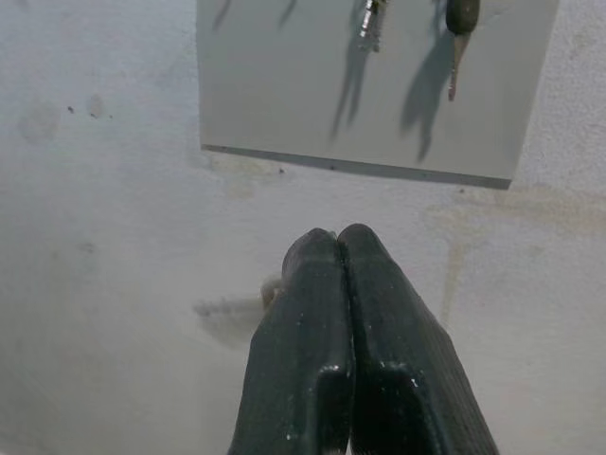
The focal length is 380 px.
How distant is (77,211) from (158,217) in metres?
0.132

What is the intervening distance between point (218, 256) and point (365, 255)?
38.1 centimetres

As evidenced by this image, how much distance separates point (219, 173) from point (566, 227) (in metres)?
0.323

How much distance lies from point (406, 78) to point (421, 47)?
0.95 inches

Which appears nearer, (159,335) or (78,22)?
(78,22)

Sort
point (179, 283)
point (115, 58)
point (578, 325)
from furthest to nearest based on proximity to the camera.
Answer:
point (179, 283), point (115, 58), point (578, 325)

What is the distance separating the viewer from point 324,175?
0.363 meters

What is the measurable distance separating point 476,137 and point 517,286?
140mm

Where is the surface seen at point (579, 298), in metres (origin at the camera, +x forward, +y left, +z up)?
(0.325, -0.236, -0.064)

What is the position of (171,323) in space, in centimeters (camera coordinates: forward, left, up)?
(50.7, 17.6, -13.3)

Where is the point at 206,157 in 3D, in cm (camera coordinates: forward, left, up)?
(40.2, 10.2, 6.9)

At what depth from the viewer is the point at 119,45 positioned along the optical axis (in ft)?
1.284

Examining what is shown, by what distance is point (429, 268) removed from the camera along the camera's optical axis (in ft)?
1.181

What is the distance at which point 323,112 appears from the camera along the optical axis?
0.341 m

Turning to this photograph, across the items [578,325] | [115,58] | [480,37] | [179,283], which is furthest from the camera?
[179,283]

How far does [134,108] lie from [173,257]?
17.6 cm

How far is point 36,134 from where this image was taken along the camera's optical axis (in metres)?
0.474

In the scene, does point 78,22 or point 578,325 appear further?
point 78,22

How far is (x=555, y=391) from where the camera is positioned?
0.361 metres

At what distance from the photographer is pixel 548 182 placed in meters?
0.302

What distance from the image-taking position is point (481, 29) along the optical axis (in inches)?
10.93

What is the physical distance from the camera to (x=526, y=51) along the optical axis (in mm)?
276

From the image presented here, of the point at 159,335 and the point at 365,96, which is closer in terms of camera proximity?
the point at 365,96
